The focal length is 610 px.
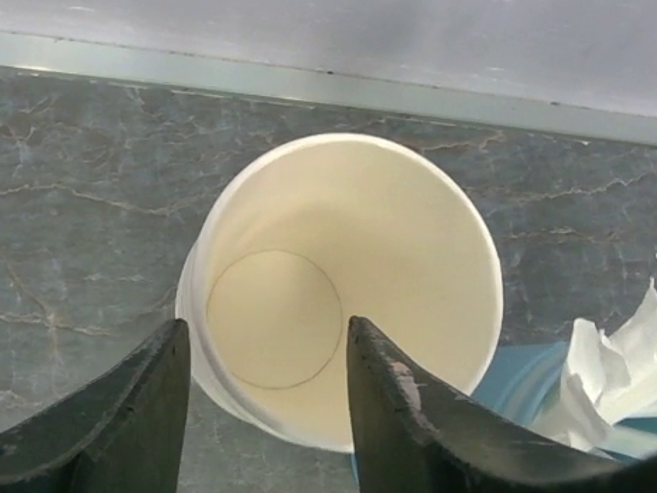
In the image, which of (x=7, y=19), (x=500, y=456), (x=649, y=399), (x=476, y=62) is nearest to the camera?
(x=500, y=456)

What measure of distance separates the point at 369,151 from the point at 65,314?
0.680 feet

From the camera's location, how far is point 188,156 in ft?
1.136

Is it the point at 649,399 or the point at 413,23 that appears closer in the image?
the point at 649,399

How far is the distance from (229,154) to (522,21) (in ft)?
0.586

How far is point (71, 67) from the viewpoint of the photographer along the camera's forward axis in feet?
1.113

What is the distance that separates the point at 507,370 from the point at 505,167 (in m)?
0.200

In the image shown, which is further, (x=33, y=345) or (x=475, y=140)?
(x=475, y=140)

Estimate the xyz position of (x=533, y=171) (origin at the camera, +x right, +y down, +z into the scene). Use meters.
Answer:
(0.131, -0.048, 0.410)

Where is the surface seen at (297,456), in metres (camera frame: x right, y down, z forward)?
(-0.018, 0.115, 0.331)

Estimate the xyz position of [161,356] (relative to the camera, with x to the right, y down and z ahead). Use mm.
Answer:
(-32, 21, 112)

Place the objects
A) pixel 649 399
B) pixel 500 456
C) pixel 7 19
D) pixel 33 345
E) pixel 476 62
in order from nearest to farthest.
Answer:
pixel 500 456
pixel 649 399
pixel 33 345
pixel 7 19
pixel 476 62

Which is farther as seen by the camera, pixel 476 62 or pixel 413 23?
pixel 476 62

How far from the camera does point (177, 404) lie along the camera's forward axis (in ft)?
0.388

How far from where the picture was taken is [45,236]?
1.034ft

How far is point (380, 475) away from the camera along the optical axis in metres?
0.095

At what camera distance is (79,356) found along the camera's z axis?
30.9cm

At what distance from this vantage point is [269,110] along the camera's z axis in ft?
1.199

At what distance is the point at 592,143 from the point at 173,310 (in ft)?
0.981

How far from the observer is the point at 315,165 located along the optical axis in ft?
0.620

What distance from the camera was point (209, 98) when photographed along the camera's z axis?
0.356m

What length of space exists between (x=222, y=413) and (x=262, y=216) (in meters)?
0.157

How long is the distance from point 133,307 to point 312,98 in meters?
0.169
